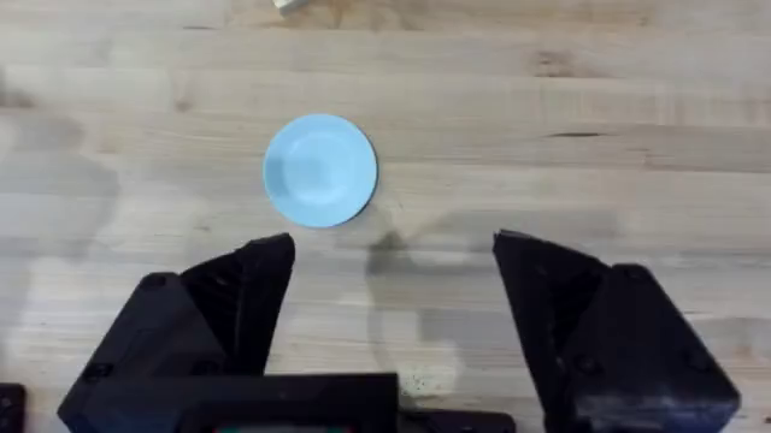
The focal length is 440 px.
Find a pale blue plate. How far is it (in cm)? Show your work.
Location: (319, 167)
Edge pixels: (264, 170), (376, 170)
Span in the image = 376 - 264 = 112 px
Real span: about 11.5 cm
Distance from the camera = focal length * real span / span in the image = 440 * 11.5 / 112 = 45.2 cm
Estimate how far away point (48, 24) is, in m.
0.472
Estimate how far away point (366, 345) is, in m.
0.441
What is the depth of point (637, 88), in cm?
44.1
